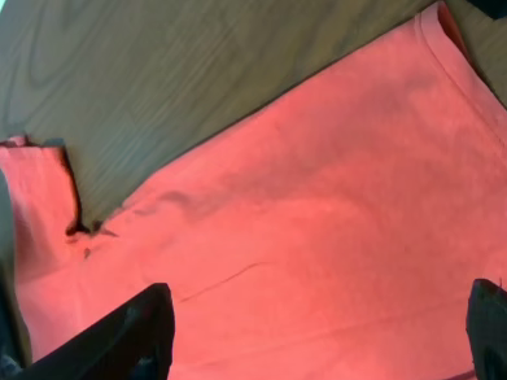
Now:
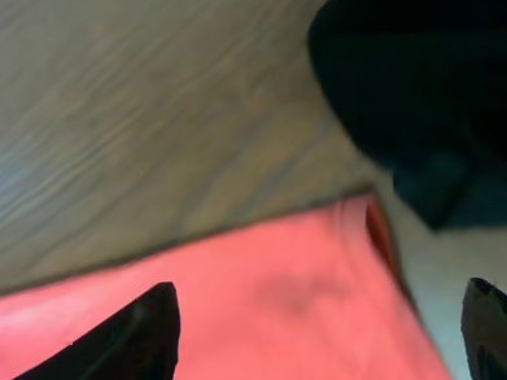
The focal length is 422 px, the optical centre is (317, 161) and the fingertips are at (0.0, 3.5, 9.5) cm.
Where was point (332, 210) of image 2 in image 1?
[412, 24]
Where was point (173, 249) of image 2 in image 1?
[293, 89]
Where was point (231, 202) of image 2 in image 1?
[334, 42]
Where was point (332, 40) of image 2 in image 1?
out of view
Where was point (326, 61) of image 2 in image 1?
out of view
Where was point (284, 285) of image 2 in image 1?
[384, 91]
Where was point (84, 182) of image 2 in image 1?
[223, 59]
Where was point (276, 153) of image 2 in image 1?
out of view
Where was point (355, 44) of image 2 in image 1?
out of view
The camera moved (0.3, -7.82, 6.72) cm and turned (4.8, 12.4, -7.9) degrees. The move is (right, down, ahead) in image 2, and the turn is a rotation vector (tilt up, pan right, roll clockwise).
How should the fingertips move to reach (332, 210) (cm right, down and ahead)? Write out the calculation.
In image 1: (412, 24)
Lens distortion: small
Without the rotation = (412, 24) rotated by (-4.8, -12.4, 7.9) degrees = (333, 73)
Parallax in y = 73 - 210 = -137 px
Pixels from centre = 73 - 161 = -88 px
Depth = (focal length · move down - pixels from centre · move ahead) / parallax = (422 · (-7.82) - (-88) · 6.72) / (-137) = (-3300.04 - (-591.36)) / (-137) = -2708.68 / (-137) = 19.8 cm
Right of the camera = (x - centre x) · depth / focal length = (332 - 317) · 19.8 / 422 = 0.7 cm
Down from the camera = (y - centre y) · depth / focal length = (210 - 161) · 19.8 / 422 = 2.3 cm
From the fingertips = (right, down, depth) - fingertips = (0.7, 2.3, 19.8) - (0.0, 3.5, 9.5) = (0.7, -1.2, 10.3) cm
Between the fingers? no
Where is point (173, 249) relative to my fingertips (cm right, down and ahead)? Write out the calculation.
In image 1: (293, 89)
Lens distortion: small
Without the rotation = (293, 89) rotated by (-4.8, -12.4, 7.9) degrees = (208, 114)
Parallax in y = 114 - 249 = -135 px
Pixels from centre = 114 - 161 = -47 px
Depth = (focal length · move down - pixels from centre · move ahead) / parallax = (422 · (-7.82) - (-47) · 6.72) / (-135) = (-3300.04 - (-315.84)) / (-135) = -2984.2 / (-135) = 22.1 cm
Right of the camera = (x - centre x) · depth / focal length = (173 - 317) · 22.1 / 422 = -7.5 cm
Down from the camera = (y - centre y) · depth / focal length = (249 - 161) · 22.1 / 422 = 4.6 cm
From the fingertips = (right, down, depth) - fingertips = (-7.5, 4.6, 22.1) - (0.0, 3.5, 9.5) = (-7.5, 1.1, 12.6) cm
Between the fingers? no
